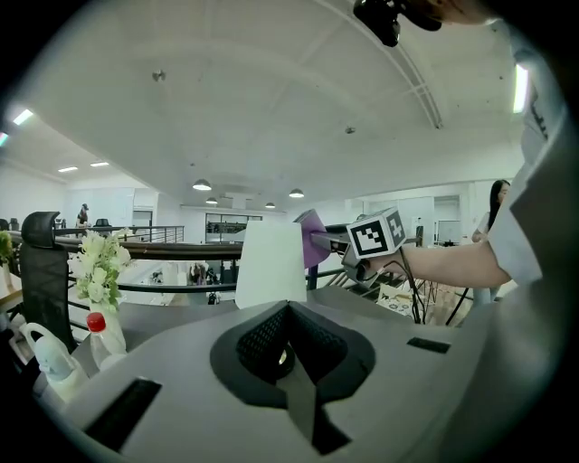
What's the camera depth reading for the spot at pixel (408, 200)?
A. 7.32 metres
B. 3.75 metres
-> B. 3.75 metres
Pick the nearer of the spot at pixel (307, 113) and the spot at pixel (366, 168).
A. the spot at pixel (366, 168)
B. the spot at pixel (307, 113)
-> B. the spot at pixel (307, 113)
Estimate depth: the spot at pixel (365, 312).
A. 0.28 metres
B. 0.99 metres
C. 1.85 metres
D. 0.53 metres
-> D. 0.53 metres
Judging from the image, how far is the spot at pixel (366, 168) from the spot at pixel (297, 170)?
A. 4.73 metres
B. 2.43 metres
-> B. 2.43 metres
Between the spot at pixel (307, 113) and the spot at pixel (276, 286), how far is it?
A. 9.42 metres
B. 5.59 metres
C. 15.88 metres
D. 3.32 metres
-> D. 3.32 metres
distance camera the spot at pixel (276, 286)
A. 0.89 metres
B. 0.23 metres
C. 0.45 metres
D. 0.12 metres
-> B. 0.23 metres
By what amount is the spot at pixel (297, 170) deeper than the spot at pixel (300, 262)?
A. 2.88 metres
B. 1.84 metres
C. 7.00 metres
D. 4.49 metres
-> D. 4.49 metres
